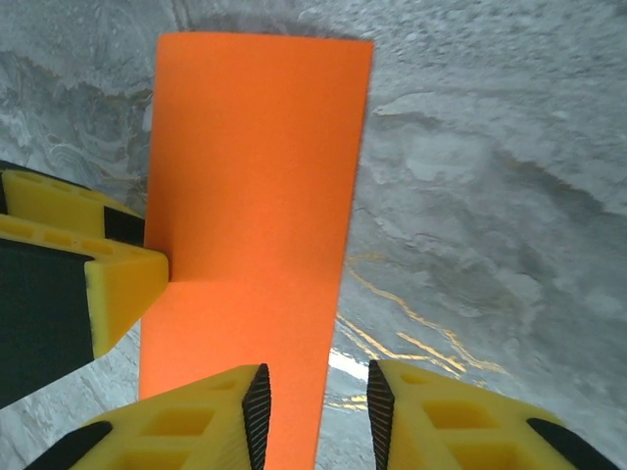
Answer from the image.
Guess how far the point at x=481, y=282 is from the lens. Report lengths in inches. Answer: approx. 4.4 in
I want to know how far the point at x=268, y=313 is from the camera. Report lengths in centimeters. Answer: approx. 14.7 cm
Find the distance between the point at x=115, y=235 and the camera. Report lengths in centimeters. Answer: approx. 18.0 cm
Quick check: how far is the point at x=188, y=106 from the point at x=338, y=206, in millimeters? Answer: approx. 72 mm
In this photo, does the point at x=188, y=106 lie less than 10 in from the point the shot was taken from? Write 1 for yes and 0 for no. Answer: 1
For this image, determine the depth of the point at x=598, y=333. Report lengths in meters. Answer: approx. 0.099 m
